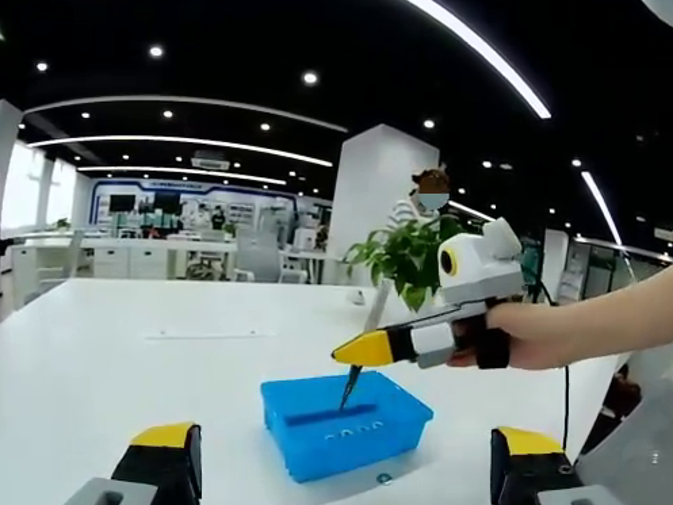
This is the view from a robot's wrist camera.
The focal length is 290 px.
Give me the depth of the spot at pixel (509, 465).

6.0 cm

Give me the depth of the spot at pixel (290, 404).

30.3 cm

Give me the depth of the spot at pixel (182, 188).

468.4 cm

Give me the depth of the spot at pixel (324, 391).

32.3 cm

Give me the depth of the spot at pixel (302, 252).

319.8 cm

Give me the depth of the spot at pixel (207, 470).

19.2 cm

